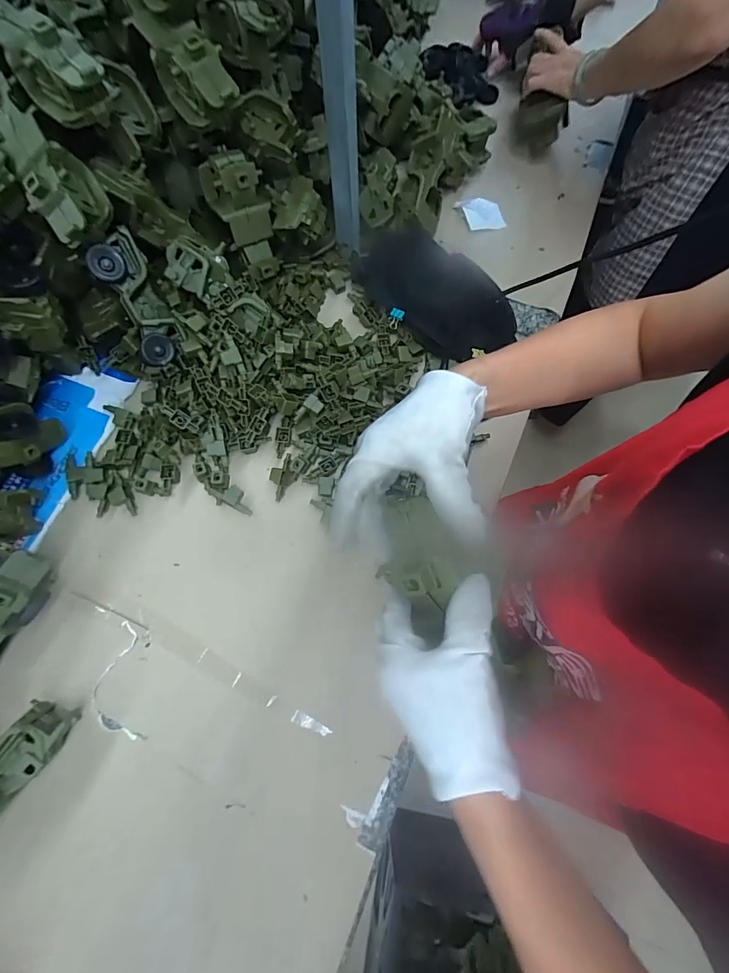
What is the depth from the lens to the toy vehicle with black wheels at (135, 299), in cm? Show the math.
Edges: (104, 239), (171, 363)
Physical size across the view ≈ 19.5 cm
Size in pixels = √((171 - 104)² + (363 - 239)²) = 141 px
Focal length ≈ 410 px
Depth = focal length × physical size / size in pixels = 410 × 19.5 / 141 = 56.7 cm
